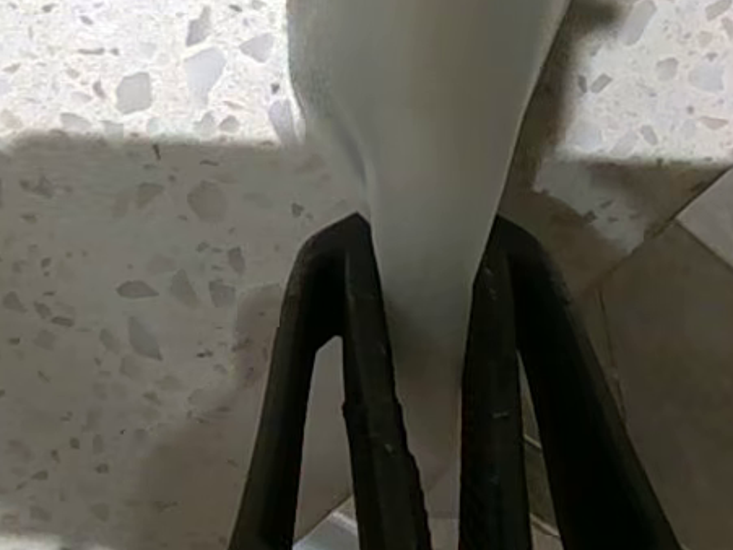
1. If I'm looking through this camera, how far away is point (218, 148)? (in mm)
140 mm, roughly.
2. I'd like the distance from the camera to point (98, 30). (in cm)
Roughly 13.2 cm from the viewpoint.
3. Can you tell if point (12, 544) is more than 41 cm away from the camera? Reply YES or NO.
NO
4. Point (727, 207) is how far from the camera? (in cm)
Estimated at 100.5 cm.
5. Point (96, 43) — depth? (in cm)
Close to 13.3 cm.
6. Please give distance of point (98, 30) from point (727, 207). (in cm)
It comes to 94.8 cm.
